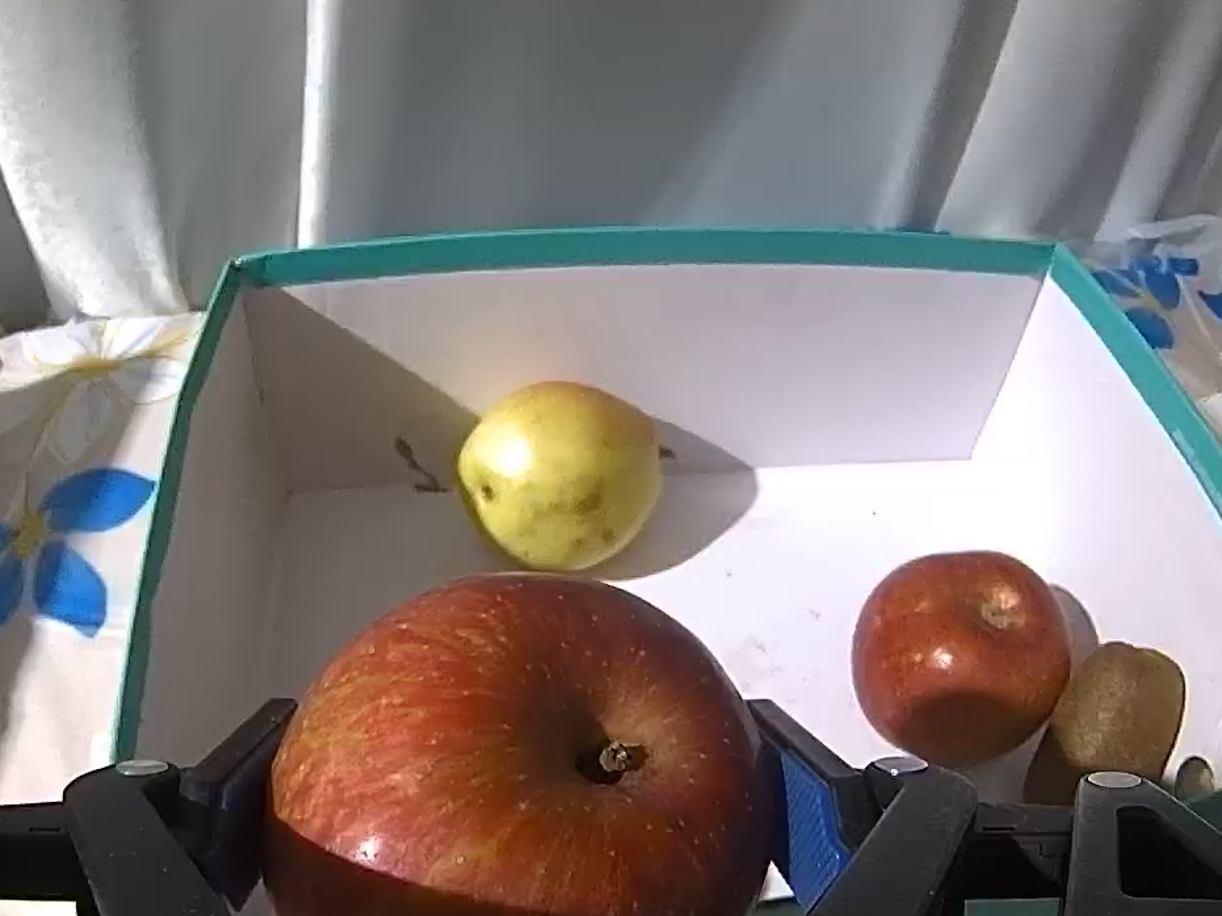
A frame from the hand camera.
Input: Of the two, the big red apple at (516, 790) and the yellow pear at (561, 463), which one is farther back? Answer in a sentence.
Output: Depth comparison of the big red apple at (516, 790) and the yellow pear at (561, 463): the farther is the yellow pear.
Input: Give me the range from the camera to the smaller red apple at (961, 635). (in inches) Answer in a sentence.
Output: The distance between the lens and the smaller red apple at (961, 635) is 10 inches.
